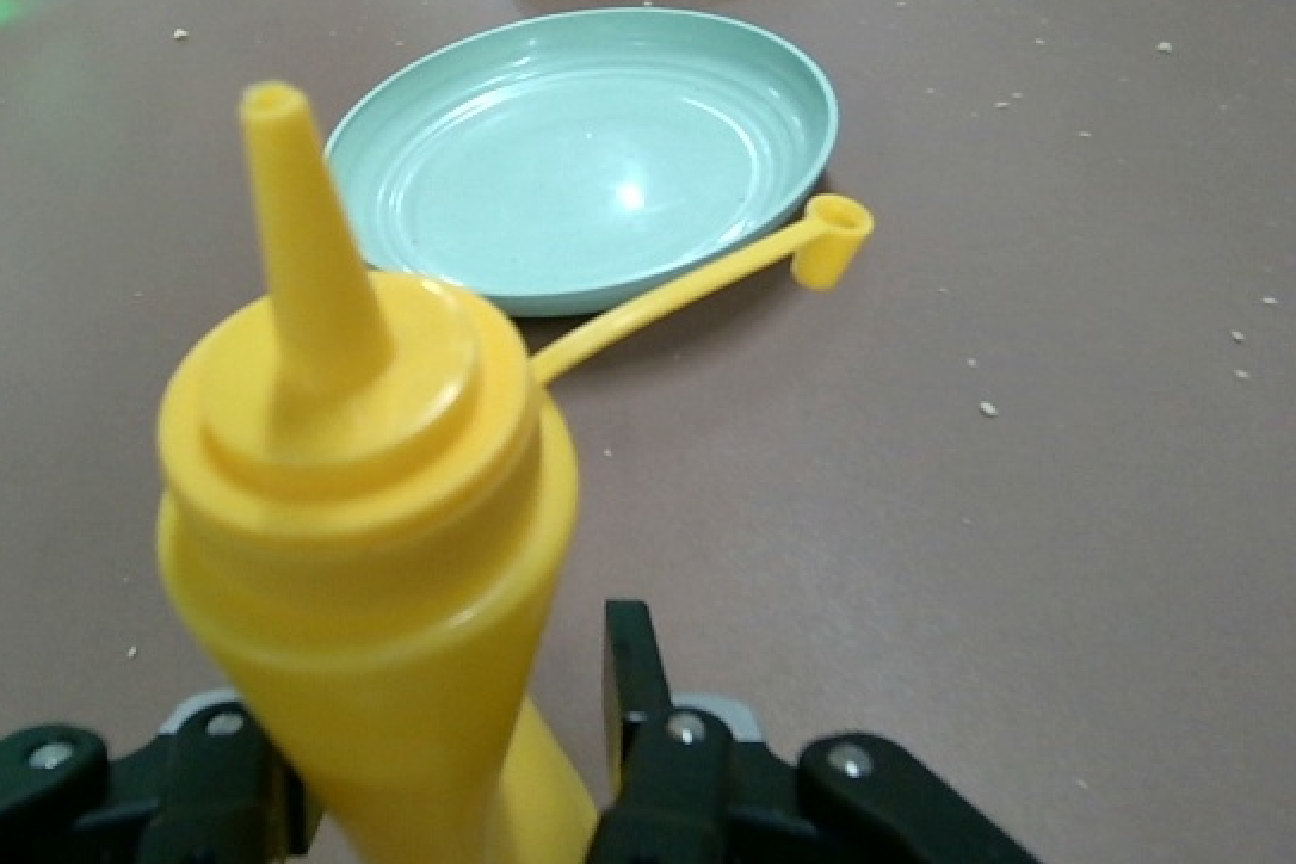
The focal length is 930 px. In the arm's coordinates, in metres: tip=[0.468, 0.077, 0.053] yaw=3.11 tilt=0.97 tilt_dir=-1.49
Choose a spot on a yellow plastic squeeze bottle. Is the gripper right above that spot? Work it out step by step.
Yellow plastic squeeze bottle: at (366, 519)
Spot straight below the gripper: (521, 736)
Error right in the picture ~ 0.010 m, after correcting for the viewing angle (in raw pixels, the point is left of the landing spot)
Error up in the picture ~ -0.037 m, after correcting for the viewing angle (in raw pixels, the point is above the landing spot)
Picture right, in the arm's axes = (cos(yaw), sin(yaw)) = (cos(3.11), sin(3.11)) = (-1.000, 0.032)
Picture up, in the arm's axes = (-sin(yaw), cos(yaw)) = (-0.032, -1.000)
Move = error right * picture right + error up * picture up = 0.010 * (-1.000, 0.032) + (-0.037) * (-0.032, -1.000) = (-0.009, 0.037) m
Goal = tip + move = (0.468, 0.077) + (-0.009, 0.037) = (0.459, 0.114) m
Distance to move = sqrt((-0.009)**2 + 0.037**2) = 0.038 m
Lined up (within 0.02 m)? 0.038 >= 0.02, so no
